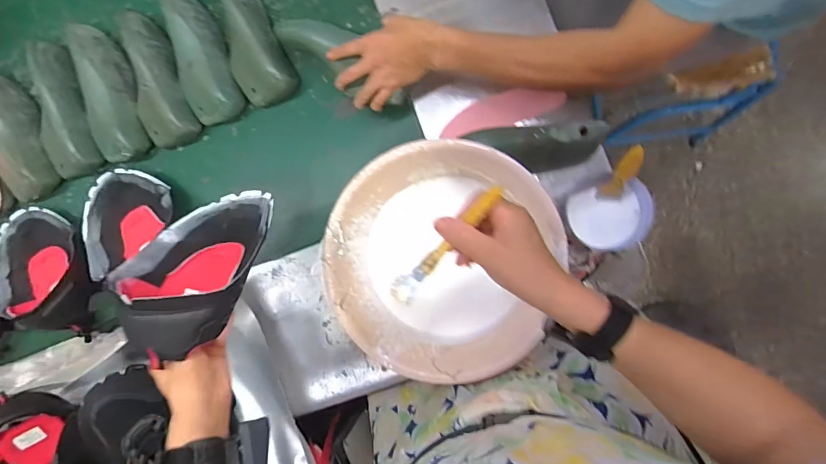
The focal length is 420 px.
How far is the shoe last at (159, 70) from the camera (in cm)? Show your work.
Edges: (128, 9), (180, 146)
Actual size across the line of sight ≈ 25.5 cm
Size in pixels = √((180 − 128)² + (146 − 9)²) = 147 px
Distance from the camera = focal length × actual size / size in pixels = 420 × 25.5 / 147 = 72.9 cm
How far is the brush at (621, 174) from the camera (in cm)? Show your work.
Edges: (641, 145), (600, 196)
Actual size across the line of sight ≈ 8.3 cm
Size in pixels = √((641 − 600)² + (196 − 145)²) = 65 px
Distance from the camera = focal length × actual size / size in pixels = 420 × 8.3 / 65 = 53.6 cm
